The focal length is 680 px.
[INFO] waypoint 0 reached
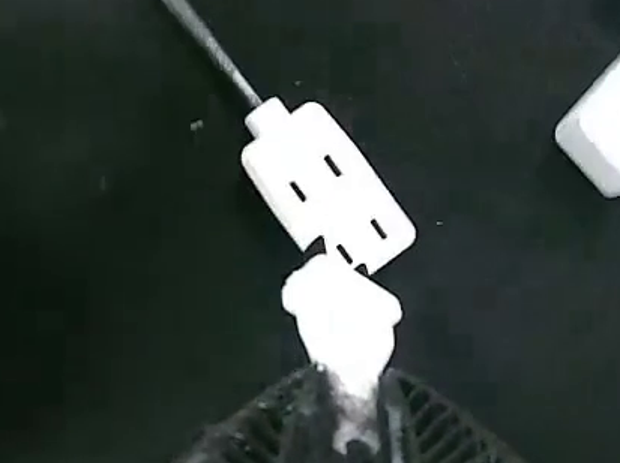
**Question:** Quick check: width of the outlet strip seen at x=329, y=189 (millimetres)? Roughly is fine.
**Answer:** Approx. 30 millimeters.

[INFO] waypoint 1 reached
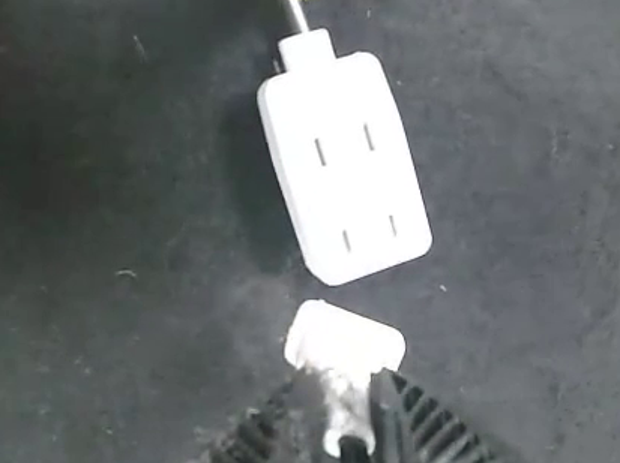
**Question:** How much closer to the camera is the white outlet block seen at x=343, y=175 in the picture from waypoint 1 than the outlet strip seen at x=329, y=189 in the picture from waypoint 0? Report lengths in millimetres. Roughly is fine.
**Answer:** 39 millimeters.

